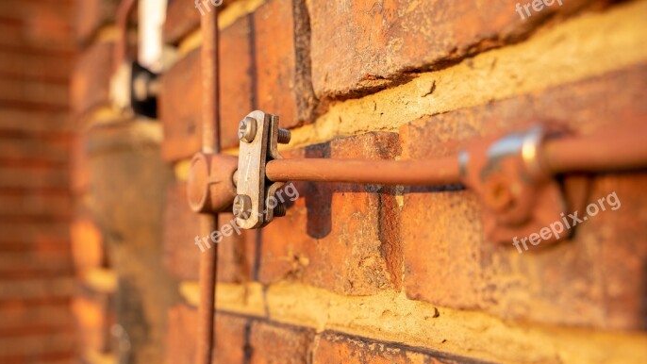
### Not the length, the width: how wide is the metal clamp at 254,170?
It measures about 2.1 cm.

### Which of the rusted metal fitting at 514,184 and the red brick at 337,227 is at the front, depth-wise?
The rusted metal fitting is in front.

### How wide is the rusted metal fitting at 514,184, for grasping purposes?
Looks like 3.4 cm.

